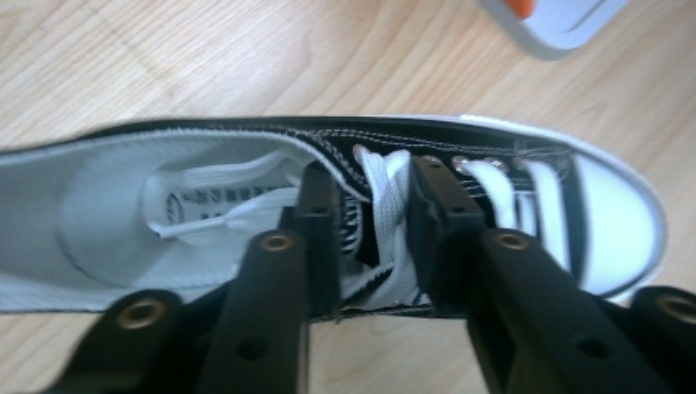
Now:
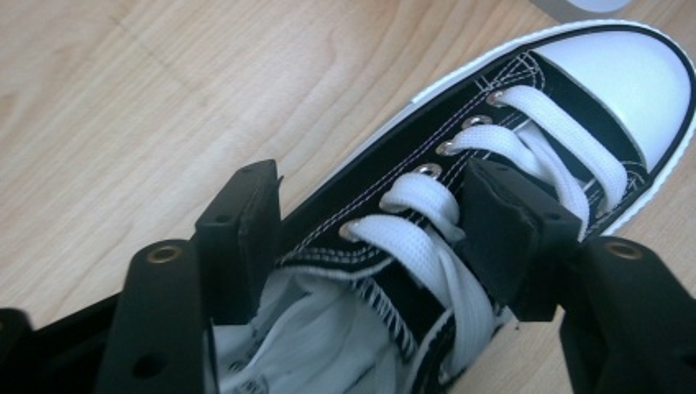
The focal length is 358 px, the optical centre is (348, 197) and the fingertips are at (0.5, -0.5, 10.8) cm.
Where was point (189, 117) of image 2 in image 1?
[155, 106]
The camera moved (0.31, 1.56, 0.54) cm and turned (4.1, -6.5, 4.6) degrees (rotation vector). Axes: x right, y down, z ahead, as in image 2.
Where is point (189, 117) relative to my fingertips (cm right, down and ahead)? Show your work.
In image 1: (155, 106)
Lens distortion: small
Without the rotation = (155, 106) rotated by (-4.1, 6.5, -4.6) degrees = (202, 150)
Disparity in y = 150 - 117 = 33 px
Pixels from centre = 150 - 197 = -47 px
Depth = (focal length · move down - pixels from centre · move ahead) / disparity = (358 · 1.56 - (-47) · 0.54) / 33 = (558.48 - (-25.38)) / 33 = 583.86 / 33 = 17.7 cm
Right of the camera = (x - centre x) · depth / focal length = (189 - 348) · 17.7 / 358 = -7.9 cm
Down from the camera = (y - centre y) · depth / focal length = (117 - 197) · 17.7 / 358 = -4.0 cm
From the fingertips = (right, down, depth) - fingertips = (-7.9, -4.0, 17.7) - (0.5, -0.5, 10.8) = (-8.4, -3.5, 6.9) cm
Is that point where the fingertips would close? no
